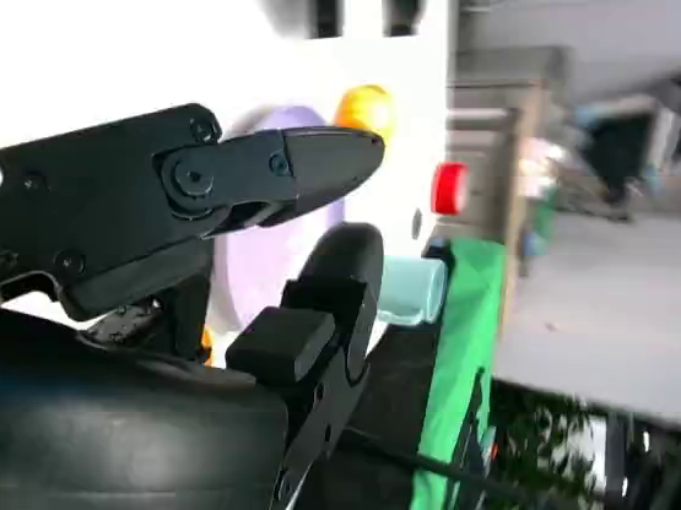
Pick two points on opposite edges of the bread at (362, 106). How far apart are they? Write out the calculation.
Physical size ≈ 5.7 cm
Opposite edges: (342, 98), (395, 121)
Apparent size = √((395 - 342)² + (121 - 98)²) = 58 px
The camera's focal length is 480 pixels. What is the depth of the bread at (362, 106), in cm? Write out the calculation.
Distance from the camera = focal length × physical size / apparent size = 480 × 5.7 / 58 = 47.2 cm
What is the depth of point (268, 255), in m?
0.40
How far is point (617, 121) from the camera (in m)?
2.05
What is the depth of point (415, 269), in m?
0.58
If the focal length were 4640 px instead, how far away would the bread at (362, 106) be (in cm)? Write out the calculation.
Distance from the camera = focal length × physical size / apparent size = 4640 × 5.7 / 58 = 456.0 cm
